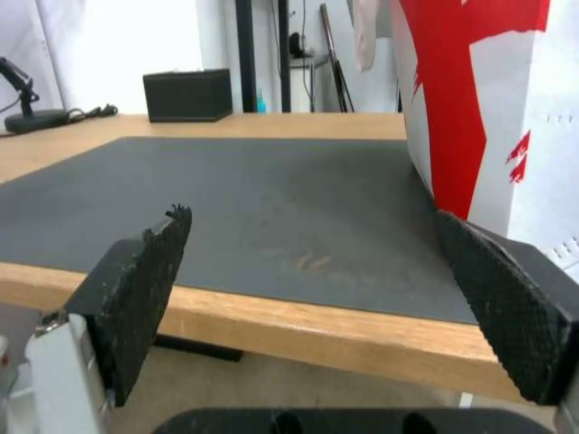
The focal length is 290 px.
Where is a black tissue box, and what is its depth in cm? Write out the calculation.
Pixel: (180, 97)
Edge pixels: (146, 99), (231, 94)
Span in the image = √((231 - 146)² + (99 - 94)²) = 85 px
True span ≈ 22.6 cm
Depth = focal length · true span / span in the image = 290 · 22.6 / 85 = 77.1 cm
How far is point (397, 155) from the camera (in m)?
0.478
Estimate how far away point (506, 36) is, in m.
0.176
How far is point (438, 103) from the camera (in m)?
0.233
